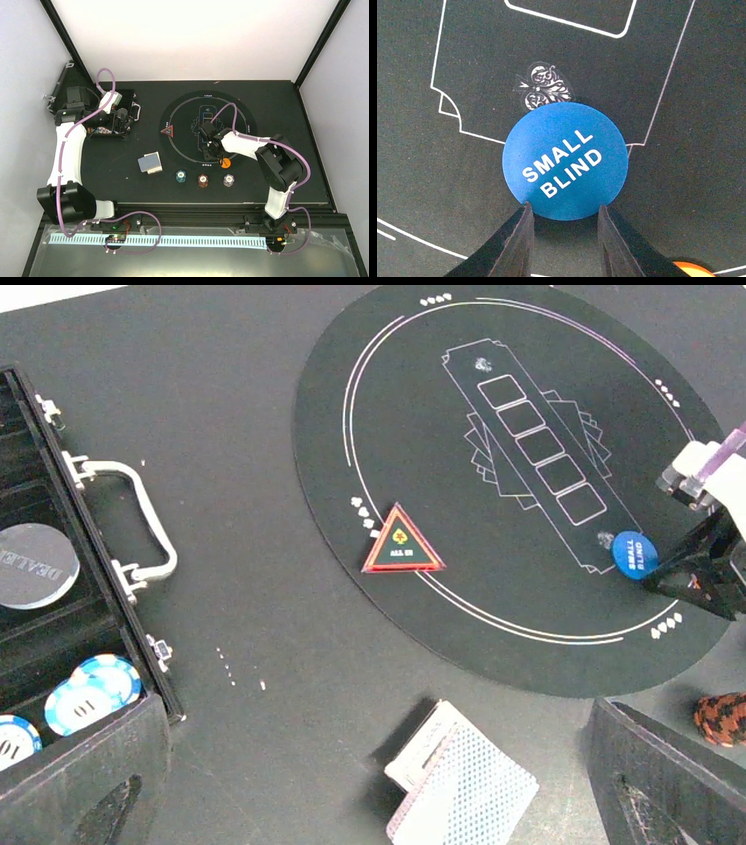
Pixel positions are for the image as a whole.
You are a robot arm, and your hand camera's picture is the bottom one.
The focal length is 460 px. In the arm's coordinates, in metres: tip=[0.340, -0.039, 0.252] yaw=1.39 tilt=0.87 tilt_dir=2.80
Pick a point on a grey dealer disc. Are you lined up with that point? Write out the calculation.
Grey dealer disc: pixel (32, 565)
Going straight down, the gripper lands at: (310, 752)
Offset right in the image ≈ -0.198 m
Offset up in the image ≈ 0.113 m
Image right, in the arm's axes = (cos(yaw), sin(yaw)) = (cos(1.39), sin(1.39)) = (0.180, 0.984)
Image up, in the arm's axes = (-sin(yaw), cos(yaw)) = (-0.984, 0.180)
Move = offset right × image right + offset up × image up = -0.198 × (0.180, 0.984) + 0.113 × (-0.984, 0.180) = (-0.147, -0.174) m
New position = tip + move = (0.340, -0.039) + (-0.147, -0.174) = (0.193, -0.213) m
Distance to move = √((-0.147)² + (-0.174)²) = 0.228 m
Lined up (within 0.02 m)? 0.228 ≥ 0.02, so no
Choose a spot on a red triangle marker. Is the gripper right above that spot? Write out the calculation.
Red triangle marker: pixel (400, 543)
Going straight down, the gripper lands at: (310, 752)
Offset right in the image ≈ 0.063 m
Offset up in the image ≈ 0.162 m
Image right, in the arm's axes = (cos(yaw), sin(yaw)) = (cos(1.39), sin(1.39)) = (0.180, 0.984)
Image up, in the arm's axes = (-sin(yaw), cos(yaw)) = (-0.984, 0.180)
Move = offset right × image right + offset up × image up = 0.063 × (0.180, 0.984) + 0.162 × (-0.984, 0.180) = (-0.148, 0.091) m
New position = tip + move = (0.340, -0.039) + (-0.148, 0.091) = (0.192, 0.052) m
Distance to move = √((-0.148)² + 0.091²) = 0.174 m
Lined up (within 0.02 m)? 0.174 ≥ 0.02, so no
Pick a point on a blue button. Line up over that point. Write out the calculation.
Blue button: pixel (634, 552)
Going straight down, the gripper lands at: (310, 752)
Offset right in the image ≈ 0.291 m
Offset up in the image ≈ 0.178 m
Image right, in the arm's axes = (cos(yaw), sin(yaw)) = (cos(1.39), sin(1.39)) = (0.180, 0.984)
Image up, in the arm's axes = (-sin(yaw), cos(yaw)) = (-0.984, 0.180)
Move = offset right × image right + offset up × image up = 0.291 × (0.180, 0.984) + 0.178 × (-0.984, 0.180) = (-0.123, 0.318) m
New position = tip + move = (0.340, -0.039) + (-0.123, 0.318) = (0.217, 0.279) m
Distance to move = √((-0.123)² + 0.318²) = 0.341 m
Lined up before the move (within 0.02 m)? 0.341 ≥ 0.02, so no
